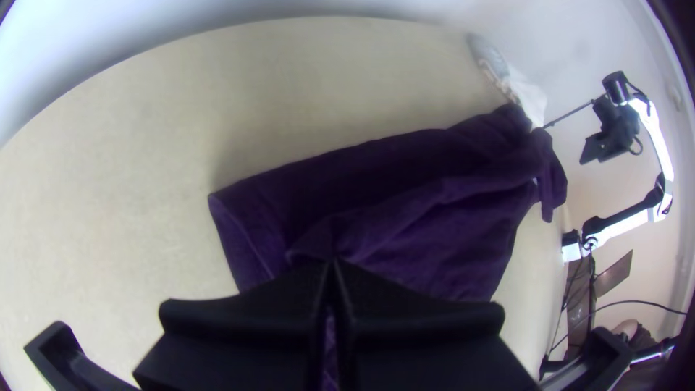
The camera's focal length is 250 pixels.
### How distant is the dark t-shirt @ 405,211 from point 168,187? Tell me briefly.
~162 mm

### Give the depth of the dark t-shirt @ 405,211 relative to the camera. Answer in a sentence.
It's about 173 mm away.

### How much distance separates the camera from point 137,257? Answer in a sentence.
Point 137,257 sits about 114 mm away.

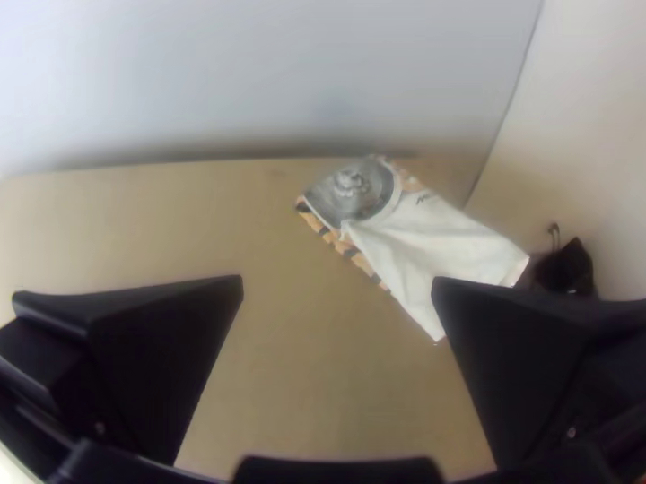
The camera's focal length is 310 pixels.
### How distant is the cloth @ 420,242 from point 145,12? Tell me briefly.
~691 mm

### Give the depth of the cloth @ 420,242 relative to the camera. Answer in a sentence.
It's about 390 mm away.

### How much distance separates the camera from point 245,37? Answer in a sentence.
Point 245,37 sits about 511 mm away.

